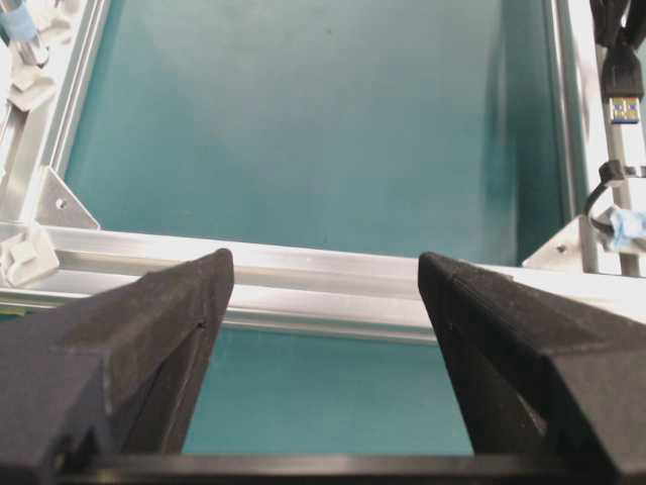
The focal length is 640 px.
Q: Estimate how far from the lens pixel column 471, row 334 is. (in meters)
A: ~0.132 m
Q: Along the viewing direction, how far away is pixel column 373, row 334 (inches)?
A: ~10.8 in
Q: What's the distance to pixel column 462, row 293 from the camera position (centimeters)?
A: ~13.5 cm
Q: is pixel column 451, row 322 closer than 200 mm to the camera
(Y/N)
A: Y
